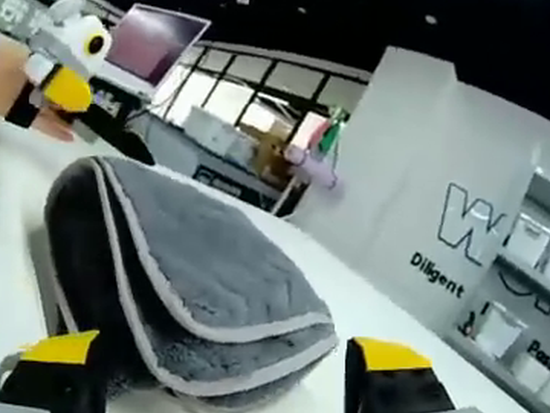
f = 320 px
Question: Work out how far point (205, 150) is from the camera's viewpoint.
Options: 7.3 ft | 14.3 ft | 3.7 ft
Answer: 7.3 ft

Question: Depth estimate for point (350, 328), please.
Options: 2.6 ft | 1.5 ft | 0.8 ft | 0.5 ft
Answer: 1.5 ft

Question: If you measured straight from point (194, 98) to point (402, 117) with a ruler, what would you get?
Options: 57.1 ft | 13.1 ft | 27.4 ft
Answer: 13.1 ft

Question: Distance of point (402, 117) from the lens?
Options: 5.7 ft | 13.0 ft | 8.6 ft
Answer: 8.6 ft

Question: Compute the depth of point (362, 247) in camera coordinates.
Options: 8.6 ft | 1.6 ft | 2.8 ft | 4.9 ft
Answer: 8.6 ft

